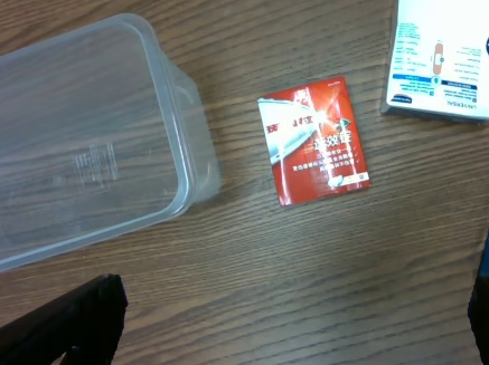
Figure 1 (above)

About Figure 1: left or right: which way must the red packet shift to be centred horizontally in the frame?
left
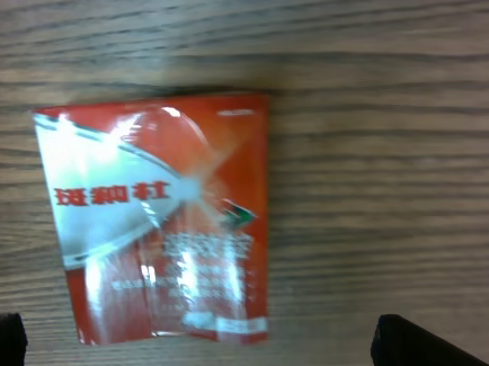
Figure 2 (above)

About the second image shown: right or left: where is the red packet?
left
